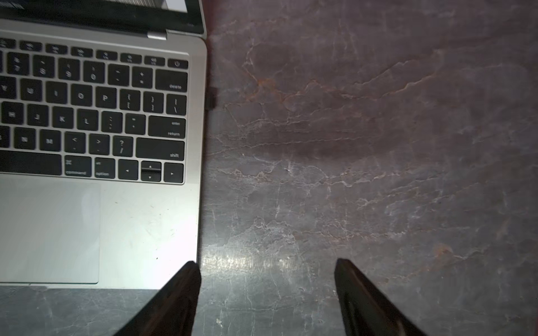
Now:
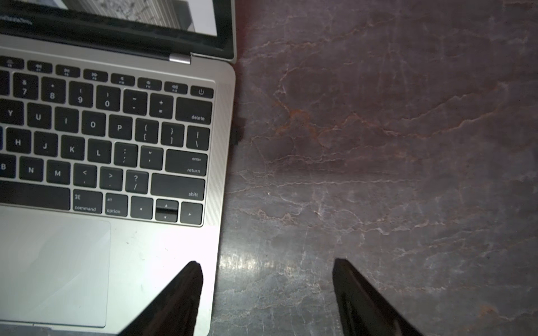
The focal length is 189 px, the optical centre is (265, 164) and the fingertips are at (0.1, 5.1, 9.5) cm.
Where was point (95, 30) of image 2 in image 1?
[80, 12]
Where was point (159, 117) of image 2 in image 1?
[141, 87]
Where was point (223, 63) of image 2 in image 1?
[195, 39]
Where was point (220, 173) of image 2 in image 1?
[197, 135]
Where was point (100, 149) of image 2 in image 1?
[88, 118]
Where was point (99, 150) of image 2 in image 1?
[87, 119]
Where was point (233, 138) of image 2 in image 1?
[208, 104]
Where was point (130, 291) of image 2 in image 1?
[121, 248]
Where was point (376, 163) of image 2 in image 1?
[336, 123]
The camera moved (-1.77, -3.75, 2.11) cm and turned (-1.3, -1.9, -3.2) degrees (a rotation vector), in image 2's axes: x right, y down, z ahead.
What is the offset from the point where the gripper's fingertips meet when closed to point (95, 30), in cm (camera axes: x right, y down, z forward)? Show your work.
Same point in image 1: (80, 12)
Lens distortion: small, but non-square pixels can throw off triangulation
Depth by eye ≈ 12.9 cm
Right of the camera ≈ -11.7 cm
Down from the camera ≈ -8.5 cm
Offset = (right, down, depth) − fingertips = (-11.7, -8.5, 12.9) − (0.1, 5.1, 9.5) = (-11.8, -13.6, 3.4) cm
Would closing now pinch that exact spot? no
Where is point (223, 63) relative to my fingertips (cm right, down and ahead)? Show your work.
Same point in image 1: (195, 39)
Lens distortion: small
Without the rotation = (195, 39) rotated by (1.3, 1.9, 3.2) degrees = (208, 31)
Shift in y = 31 − 63 = -32 px
Pixels from centre = 31 − 164 = -133 px
Depth = (focal length × move down − pixels from centre × move ahead) / shift = (189 × (-3.75) − (-133) × 2.11) / (-32) = (-708.75 − (-280.63)) / (-32) = -428.12 / (-32) = 13.4 cm
Right of the camera ≈ -3.0 cm
Down from the camera ≈ -6.6 cm
Offset = (right, down, depth) − fingertips = (-3.0, -6.6, 13.4) − (0.1, 5.1, 9.5) = (-3.1, -11.7, 3.9) cm
Would closing now pinch that exact spot? no
